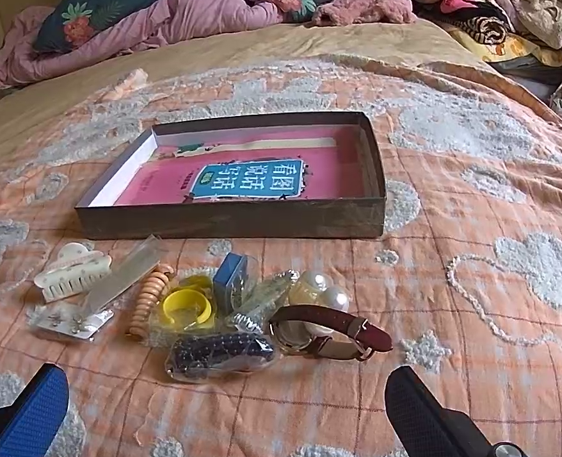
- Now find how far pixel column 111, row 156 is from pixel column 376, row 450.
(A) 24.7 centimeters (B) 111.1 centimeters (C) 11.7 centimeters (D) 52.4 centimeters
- D
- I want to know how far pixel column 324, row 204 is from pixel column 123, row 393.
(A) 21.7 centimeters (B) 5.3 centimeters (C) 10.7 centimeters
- A
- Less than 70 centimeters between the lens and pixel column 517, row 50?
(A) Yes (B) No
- B
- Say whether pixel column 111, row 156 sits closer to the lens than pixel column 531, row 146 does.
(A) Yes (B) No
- B
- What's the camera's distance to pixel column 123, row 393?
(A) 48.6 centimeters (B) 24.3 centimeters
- B
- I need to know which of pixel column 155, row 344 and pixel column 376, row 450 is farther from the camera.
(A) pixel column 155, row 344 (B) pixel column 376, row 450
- A
